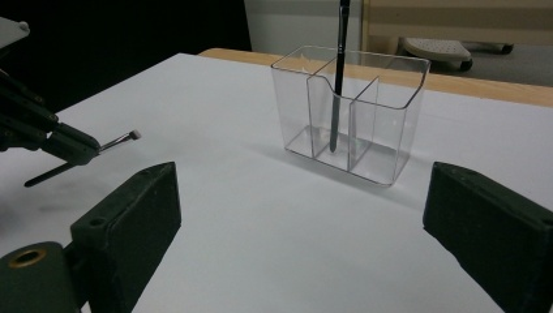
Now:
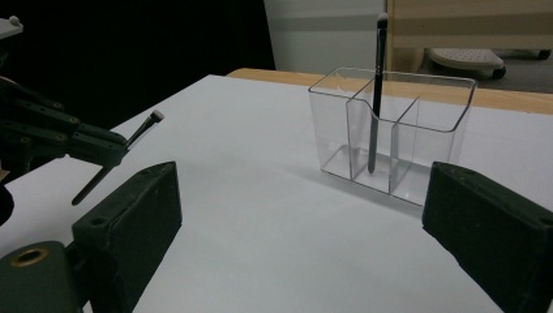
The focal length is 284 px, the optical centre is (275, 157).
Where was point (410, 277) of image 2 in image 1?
[361, 248]
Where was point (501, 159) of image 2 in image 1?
[453, 140]
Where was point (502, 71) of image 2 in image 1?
[469, 63]
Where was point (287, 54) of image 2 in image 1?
[264, 37]
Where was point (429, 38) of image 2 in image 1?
[403, 27]
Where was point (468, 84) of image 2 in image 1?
[423, 64]
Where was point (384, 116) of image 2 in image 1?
[345, 95]
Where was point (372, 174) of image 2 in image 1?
[333, 153]
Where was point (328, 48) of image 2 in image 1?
[304, 33]
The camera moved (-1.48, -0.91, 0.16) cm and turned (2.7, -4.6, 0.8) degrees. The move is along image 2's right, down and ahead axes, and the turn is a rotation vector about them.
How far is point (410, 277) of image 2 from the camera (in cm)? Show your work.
Match in image 1: (361, 248)
Lens distortion: small
Without the rotation = (361, 248) rotated by (-2.7, 4.6, -0.8) degrees = (390, 264)
Shift in x = 390 - 410 = -20 px
Pixels from centre = 390 - 275 = 115 px
Depth = (focal length * move right - pixels from centre * move ahead) / shift = (284 * (-1.48) - 115 * 0.16) / (-20) = (-420.32 - 18.4) / (-20) = -438.72 / (-20) = 21.9 cm
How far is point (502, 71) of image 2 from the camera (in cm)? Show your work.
Match in image 1: (469, 63)
Lens distortion: small
Without the rotation = (469, 63) rotated by (-2.7, 4.6, -0.8) degrees = (500, 69)
Shift in x = 500 - 502 = -2 px, too small to triangulate
Depth: about 150.8 cm
